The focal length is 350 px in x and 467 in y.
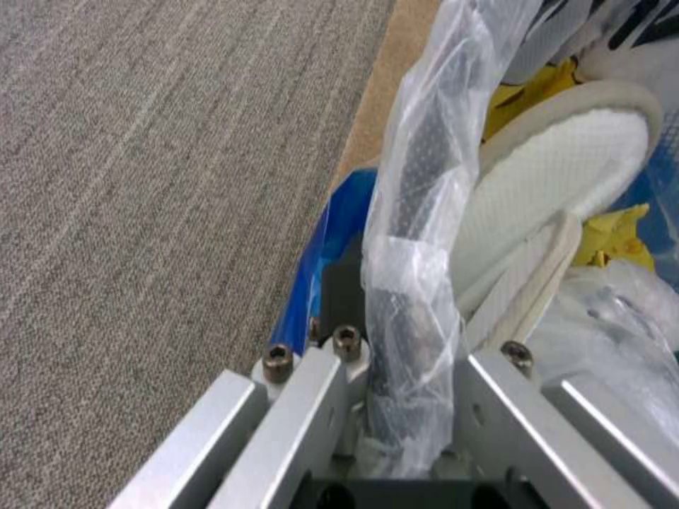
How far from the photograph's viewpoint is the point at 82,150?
437 millimetres

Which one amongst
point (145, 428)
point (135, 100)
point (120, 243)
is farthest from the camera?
point (135, 100)

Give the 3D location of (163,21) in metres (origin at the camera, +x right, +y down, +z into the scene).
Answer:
(-0.267, -0.268, 0.520)

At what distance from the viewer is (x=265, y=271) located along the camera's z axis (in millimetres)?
446

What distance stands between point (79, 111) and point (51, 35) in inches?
3.97

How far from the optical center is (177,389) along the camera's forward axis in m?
0.38

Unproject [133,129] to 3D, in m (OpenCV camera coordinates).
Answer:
(-0.277, -0.129, 0.462)

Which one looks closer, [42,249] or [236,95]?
[42,249]

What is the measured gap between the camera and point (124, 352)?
0.38 meters

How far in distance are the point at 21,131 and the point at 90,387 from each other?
0.857ft

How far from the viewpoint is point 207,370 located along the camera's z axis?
1.296 feet

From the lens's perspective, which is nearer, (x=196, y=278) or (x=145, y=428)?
(x=145, y=428)

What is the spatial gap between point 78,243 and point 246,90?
27.0 cm

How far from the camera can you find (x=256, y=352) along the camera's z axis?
16.24 inches

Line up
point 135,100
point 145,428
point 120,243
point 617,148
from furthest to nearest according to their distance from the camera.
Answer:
1. point 135,100
2. point 120,243
3. point 145,428
4. point 617,148

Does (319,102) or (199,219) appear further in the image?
(319,102)

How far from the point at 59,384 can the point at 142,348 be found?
0.08 m

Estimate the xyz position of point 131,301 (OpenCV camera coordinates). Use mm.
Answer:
(-241, 38, 398)

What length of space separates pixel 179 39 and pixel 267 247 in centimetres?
28.6

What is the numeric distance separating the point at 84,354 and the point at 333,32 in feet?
1.66

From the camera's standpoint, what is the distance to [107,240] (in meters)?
0.41

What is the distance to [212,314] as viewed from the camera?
0.41 meters

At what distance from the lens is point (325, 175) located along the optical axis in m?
0.51
